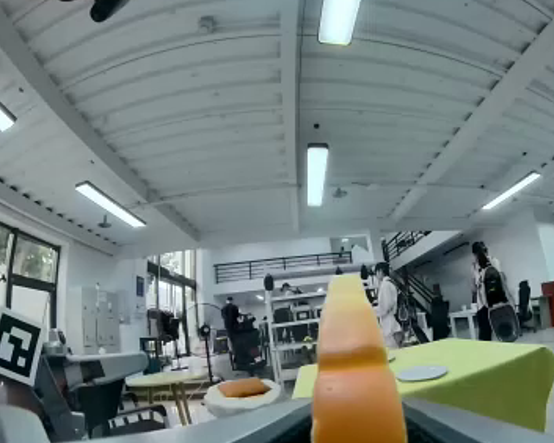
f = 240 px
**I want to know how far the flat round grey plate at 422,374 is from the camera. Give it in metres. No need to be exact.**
Roughly 0.48 metres.

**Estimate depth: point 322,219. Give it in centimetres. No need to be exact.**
About 466 centimetres.

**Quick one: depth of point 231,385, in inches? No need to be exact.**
Somewhere near 98 inches.

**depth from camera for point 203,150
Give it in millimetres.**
The camera is 2846 millimetres from point 203,150.

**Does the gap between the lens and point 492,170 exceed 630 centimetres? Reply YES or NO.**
NO

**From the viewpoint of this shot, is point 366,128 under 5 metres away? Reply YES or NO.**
YES

